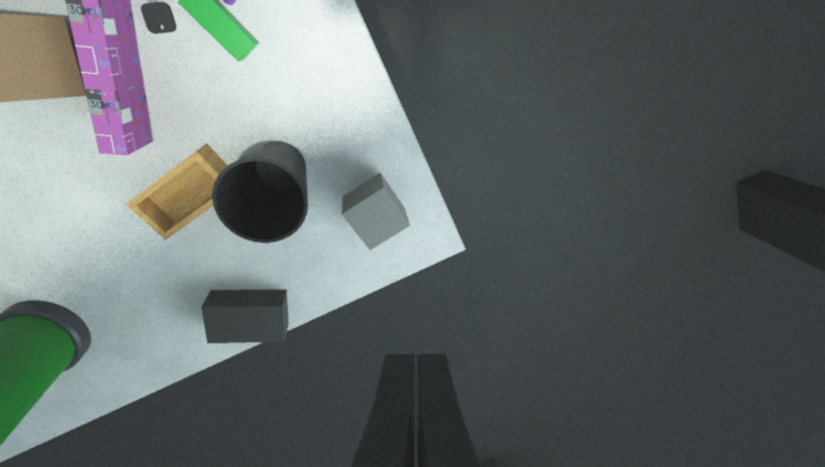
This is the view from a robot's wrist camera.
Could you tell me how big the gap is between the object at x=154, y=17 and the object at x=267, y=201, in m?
0.116 metres
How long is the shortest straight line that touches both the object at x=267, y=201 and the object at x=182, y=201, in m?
0.013 metres
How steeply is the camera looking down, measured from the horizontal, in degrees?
63 degrees
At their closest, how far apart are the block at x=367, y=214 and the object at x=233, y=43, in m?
0.157 metres
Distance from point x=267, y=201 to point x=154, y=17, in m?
0.178 metres
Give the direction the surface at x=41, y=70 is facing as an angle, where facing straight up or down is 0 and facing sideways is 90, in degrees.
50 degrees
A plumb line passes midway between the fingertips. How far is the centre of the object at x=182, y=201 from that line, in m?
0.186 metres
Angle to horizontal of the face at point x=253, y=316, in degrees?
0 degrees
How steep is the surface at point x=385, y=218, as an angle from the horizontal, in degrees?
0 degrees
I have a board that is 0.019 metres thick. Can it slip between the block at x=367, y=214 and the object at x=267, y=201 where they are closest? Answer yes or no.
yes
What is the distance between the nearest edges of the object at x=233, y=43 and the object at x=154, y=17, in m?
0.013 metres
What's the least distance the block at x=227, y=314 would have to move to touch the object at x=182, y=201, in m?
0.082 metres
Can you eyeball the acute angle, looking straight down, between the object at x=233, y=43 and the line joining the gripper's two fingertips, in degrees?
49 degrees
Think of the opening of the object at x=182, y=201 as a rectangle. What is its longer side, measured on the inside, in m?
0.075 metres
